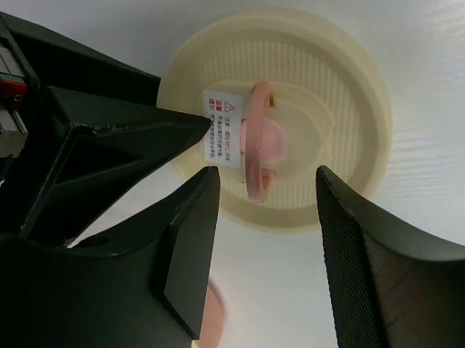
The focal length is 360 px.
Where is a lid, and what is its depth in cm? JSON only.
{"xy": [293, 95], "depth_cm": 15.5}
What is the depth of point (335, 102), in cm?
15.0
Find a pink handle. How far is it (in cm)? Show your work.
Pixel: (259, 179)
Opposite edges: (259, 83), (259, 200)
Size in pixels = 200 - 83 = 117 px
Actual size ~ 5.4 cm
Distance = focal length * actual size / size in pixels = 360 * 5.4 / 117 = 16.6 cm
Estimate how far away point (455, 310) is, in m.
0.04
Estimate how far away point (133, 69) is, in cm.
17.1
